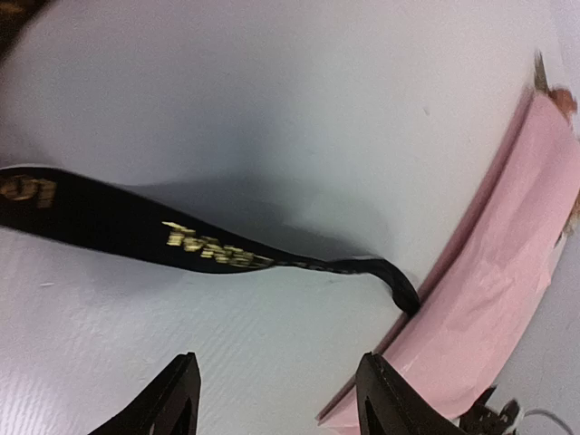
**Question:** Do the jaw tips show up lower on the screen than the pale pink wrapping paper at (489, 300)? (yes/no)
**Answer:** Yes.

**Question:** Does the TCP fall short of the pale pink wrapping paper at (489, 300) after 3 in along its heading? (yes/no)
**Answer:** yes

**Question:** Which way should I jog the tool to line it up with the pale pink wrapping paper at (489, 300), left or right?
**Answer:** For the pale pink wrapping paper at (489, 300), it's right.

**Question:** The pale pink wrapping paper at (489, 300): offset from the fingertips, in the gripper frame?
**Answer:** The fingertips will meet the pale pink wrapping paper at (489, 300) after a gripper-frame move of 7.1 in to the right, 3.0 in down and 4.1 in forward.

